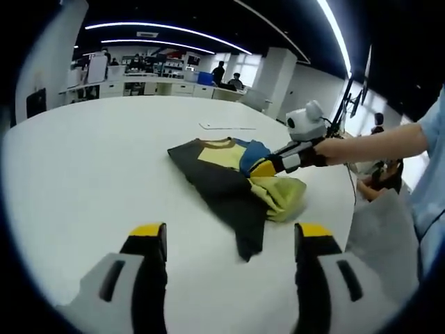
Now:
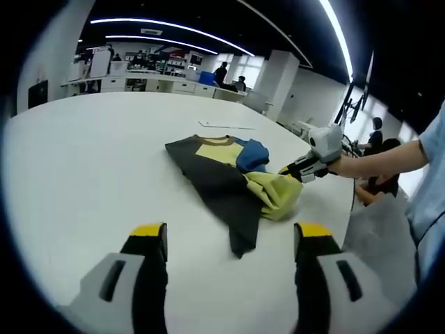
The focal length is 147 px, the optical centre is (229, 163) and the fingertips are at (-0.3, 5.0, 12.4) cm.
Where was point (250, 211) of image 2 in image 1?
[256, 214]
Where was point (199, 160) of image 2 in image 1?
[202, 165]
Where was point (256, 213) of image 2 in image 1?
[261, 216]
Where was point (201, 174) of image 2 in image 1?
[205, 179]
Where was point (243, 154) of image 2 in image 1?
[246, 156]
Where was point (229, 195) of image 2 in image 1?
[234, 199]
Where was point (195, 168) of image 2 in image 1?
[198, 173]
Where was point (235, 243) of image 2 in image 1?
[243, 247]
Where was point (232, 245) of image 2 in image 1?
[239, 249]
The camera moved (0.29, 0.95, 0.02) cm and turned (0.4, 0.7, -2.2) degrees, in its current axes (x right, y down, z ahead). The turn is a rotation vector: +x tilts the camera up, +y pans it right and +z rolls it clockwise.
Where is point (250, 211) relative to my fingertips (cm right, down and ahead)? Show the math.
Match in image 1: (256, 214)
Lens distortion: small
Corrected for the turn = (256, 214) rotated by (-0.4, -0.7, 2.2) degrees = (252, 216)
Parallax in y = 216 - 211 = 5 px, too small to triangulate
Depth by eye ≈ 23.7 cm
Right of the camera ≈ 3.7 cm
Down from the camera ≈ 8.1 cm
From the fingertips = (right, down, depth) - fingertips = (3.7, 8.1, 23.7) - (-0.3, 5.0, 12.4) = (4.0, 3.1, 11.3) cm
Would the fingertips close on that exact spot? no
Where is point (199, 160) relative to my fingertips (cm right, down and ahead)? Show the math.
Match in image 1: (202, 165)
Lens distortion: small
Corrected for the turn = (202, 165) rotated by (-0.4, -0.7, 2.2) degrees = (200, 165)
Parallax in y = 165 - 160 = 5 px, too small to triangulate
Depth by eye ≈ 28.0 cm
Right of the camera = (x - centre x) × depth / focal length = (199 - 229) × 28.0 / 147 = -5.7 cm
Down from the camera = (y - centre y) × depth / focal length = (160 - 163) × 28.0 / 147 = -0.6 cm
From the fingertips = (right, down, depth) - fingertips = (-5.7, -0.6, 28.0) - (-0.3, 5.0, 12.4) = (-5.4, -5.6, 15.6) cm
Would the fingertips close on that exact spot? no
